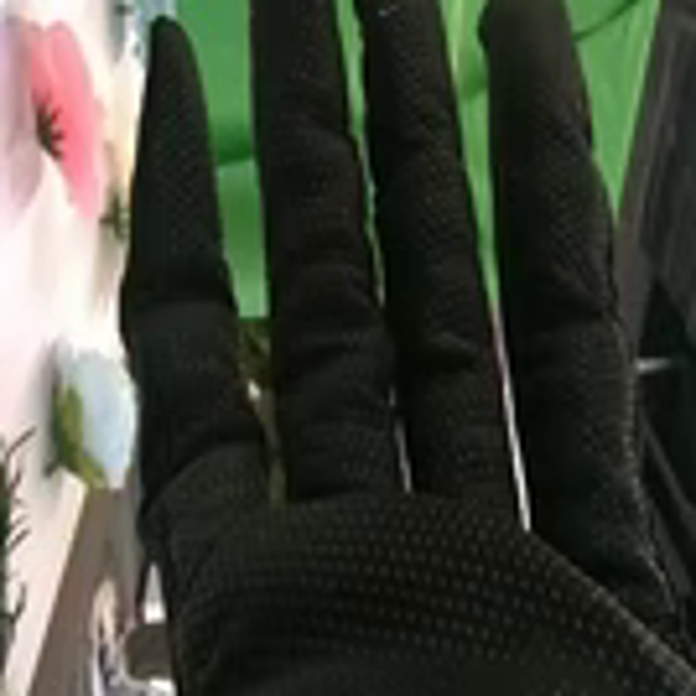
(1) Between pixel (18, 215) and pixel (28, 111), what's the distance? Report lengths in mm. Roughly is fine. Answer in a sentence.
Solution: It comes to 26 millimeters.
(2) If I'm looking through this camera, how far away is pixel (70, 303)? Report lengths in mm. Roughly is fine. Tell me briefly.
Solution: About 310 millimeters.
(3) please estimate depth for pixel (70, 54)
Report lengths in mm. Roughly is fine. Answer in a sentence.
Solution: I'd say 262 millimeters.
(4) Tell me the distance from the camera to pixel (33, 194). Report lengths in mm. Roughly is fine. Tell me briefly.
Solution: Looks like 264 millimeters.
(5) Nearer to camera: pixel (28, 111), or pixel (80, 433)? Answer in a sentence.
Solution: Pixel (28, 111) is nearer the lens.
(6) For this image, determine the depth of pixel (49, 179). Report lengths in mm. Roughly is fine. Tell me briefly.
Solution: Roughly 277 millimeters from the viewpoint.
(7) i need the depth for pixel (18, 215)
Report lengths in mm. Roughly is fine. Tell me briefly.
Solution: Around 250 millimeters.
